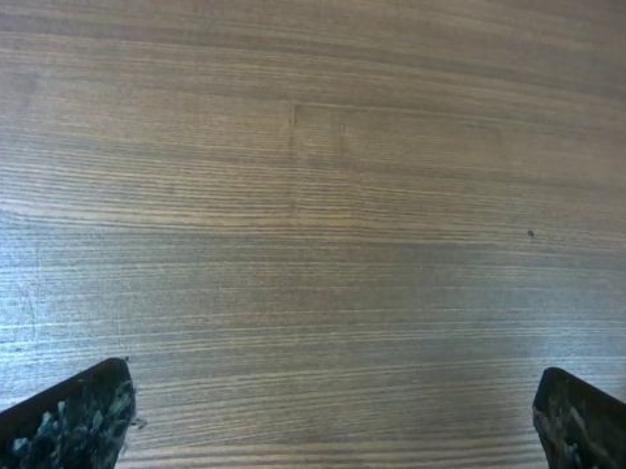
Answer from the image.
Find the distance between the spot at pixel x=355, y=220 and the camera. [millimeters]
286 millimeters
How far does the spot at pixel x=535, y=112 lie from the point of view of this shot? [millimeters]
354 millimeters
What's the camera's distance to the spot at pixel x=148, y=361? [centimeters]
23.4 centimeters
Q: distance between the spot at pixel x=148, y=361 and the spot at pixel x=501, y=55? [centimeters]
37.3 centimeters
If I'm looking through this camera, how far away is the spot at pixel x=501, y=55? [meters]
0.370 meters
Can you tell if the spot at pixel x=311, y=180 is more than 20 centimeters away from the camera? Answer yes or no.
Yes
